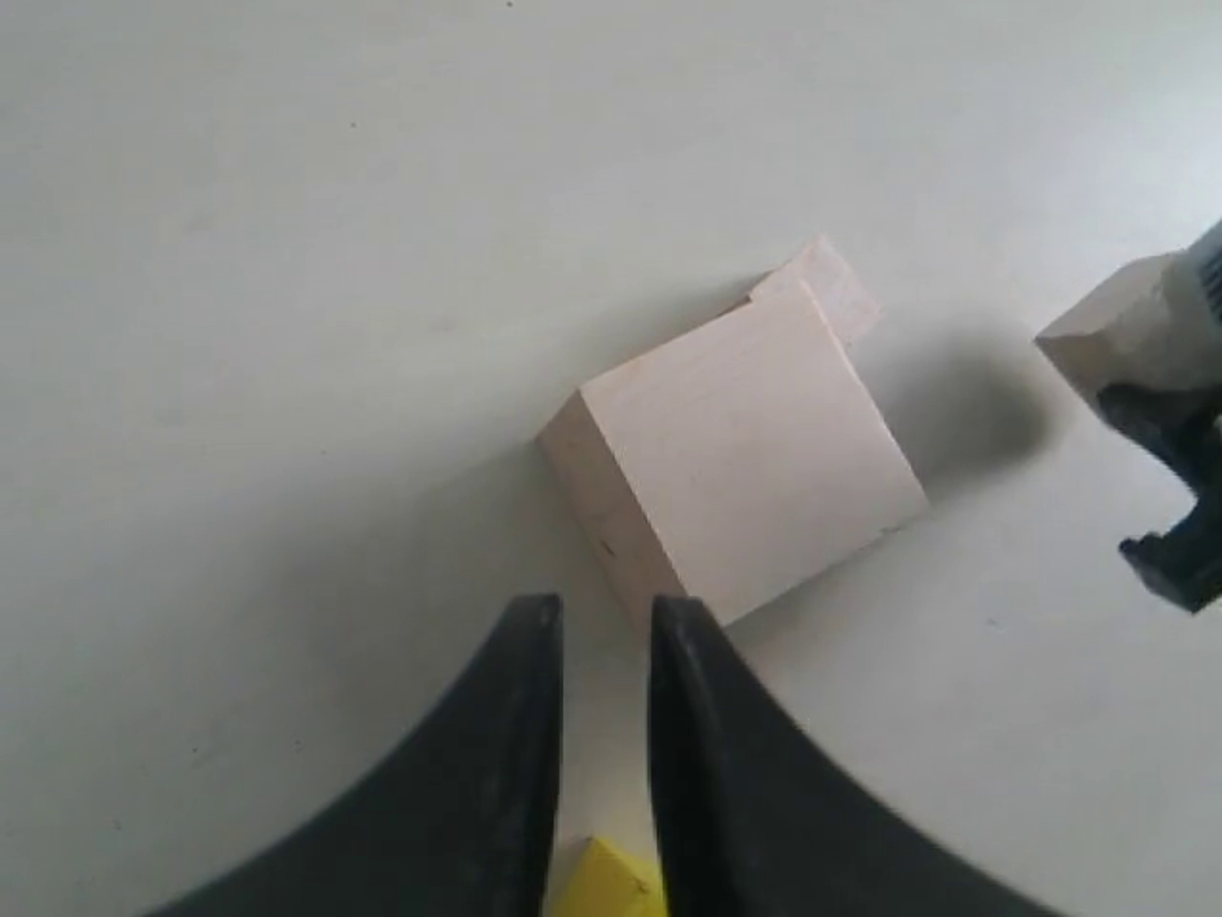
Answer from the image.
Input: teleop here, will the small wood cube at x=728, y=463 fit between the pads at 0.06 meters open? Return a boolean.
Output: false
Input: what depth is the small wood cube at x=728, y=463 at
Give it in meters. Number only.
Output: 0.265
